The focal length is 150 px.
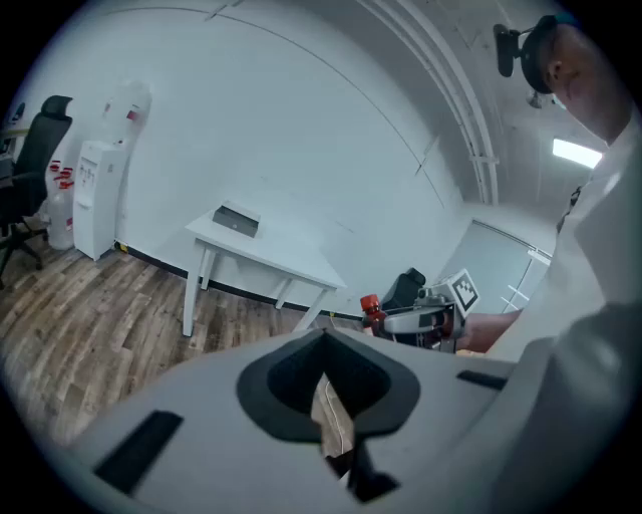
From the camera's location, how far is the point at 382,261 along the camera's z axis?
5.517ft

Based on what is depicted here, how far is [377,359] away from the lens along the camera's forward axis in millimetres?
66

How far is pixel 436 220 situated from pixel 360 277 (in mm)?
1335

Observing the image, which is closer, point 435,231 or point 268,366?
point 268,366

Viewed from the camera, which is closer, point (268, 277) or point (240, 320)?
point (240, 320)

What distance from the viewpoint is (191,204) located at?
0.816m

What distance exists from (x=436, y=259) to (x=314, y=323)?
85.16 inches

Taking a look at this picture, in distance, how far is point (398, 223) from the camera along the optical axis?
151.2 cm

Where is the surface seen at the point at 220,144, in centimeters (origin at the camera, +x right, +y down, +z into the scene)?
(-65.4, -72.2, 72.8)

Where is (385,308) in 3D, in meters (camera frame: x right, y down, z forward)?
(0.908, 0.750, 2.010)

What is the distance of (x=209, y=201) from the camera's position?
85.9cm

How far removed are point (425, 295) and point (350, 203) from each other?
43.46 inches

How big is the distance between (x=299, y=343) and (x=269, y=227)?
1036 millimetres

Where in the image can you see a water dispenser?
(98, 196)

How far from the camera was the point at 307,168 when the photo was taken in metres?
0.996

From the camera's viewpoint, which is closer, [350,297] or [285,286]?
[285,286]

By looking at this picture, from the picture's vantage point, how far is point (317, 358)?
9.4cm

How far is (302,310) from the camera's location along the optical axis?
1.573 m
